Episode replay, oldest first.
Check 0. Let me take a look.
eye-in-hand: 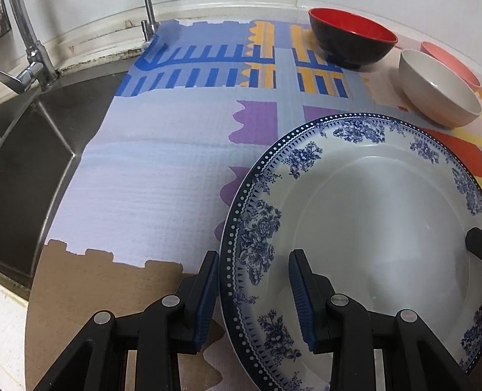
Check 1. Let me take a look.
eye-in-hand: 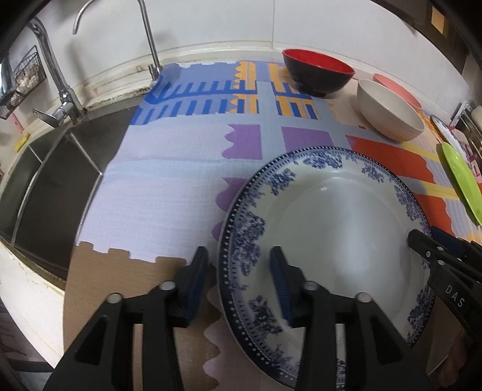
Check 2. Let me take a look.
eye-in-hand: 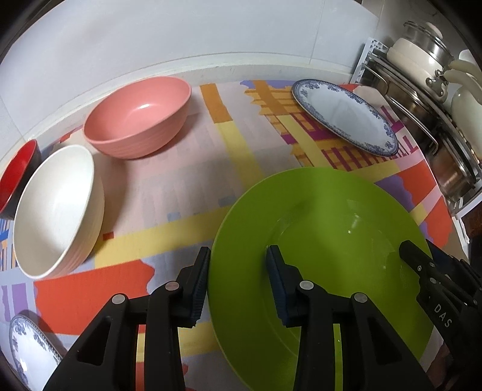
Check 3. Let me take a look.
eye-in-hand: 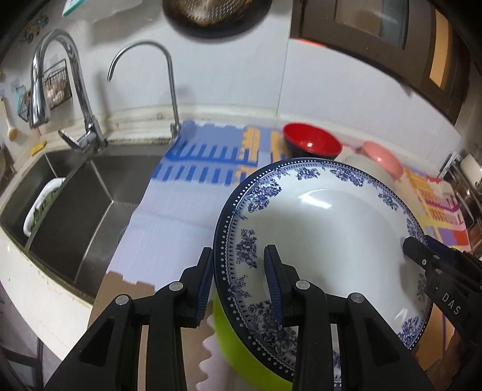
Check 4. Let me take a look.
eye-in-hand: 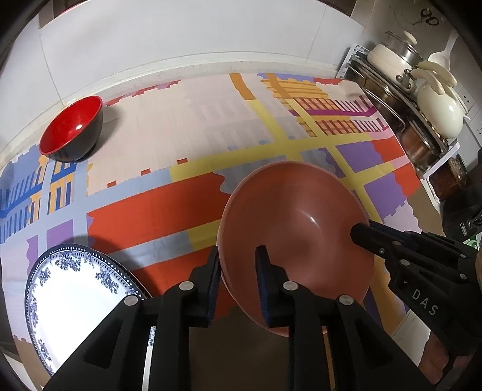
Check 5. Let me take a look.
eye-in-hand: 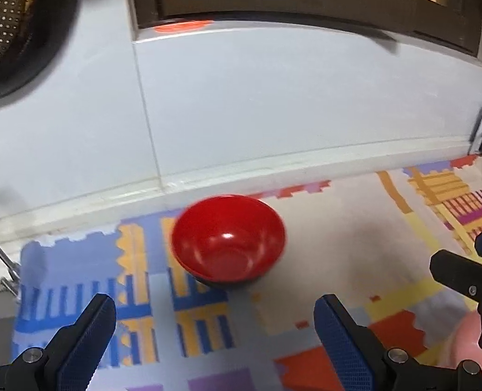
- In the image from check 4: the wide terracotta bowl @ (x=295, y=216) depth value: 16.2 centimetres
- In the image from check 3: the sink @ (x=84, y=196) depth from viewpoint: 37.9 centimetres
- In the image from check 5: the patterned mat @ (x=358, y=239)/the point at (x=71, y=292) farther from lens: the patterned mat @ (x=358, y=239)
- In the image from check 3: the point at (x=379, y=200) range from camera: 16.3 centimetres
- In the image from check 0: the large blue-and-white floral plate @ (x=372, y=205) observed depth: 13.3 centimetres
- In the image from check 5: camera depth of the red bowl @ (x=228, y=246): 32.8 centimetres
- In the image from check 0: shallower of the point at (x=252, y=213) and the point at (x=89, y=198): the point at (x=252, y=213)
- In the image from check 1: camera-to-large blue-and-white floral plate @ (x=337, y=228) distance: 12.9 centimetres
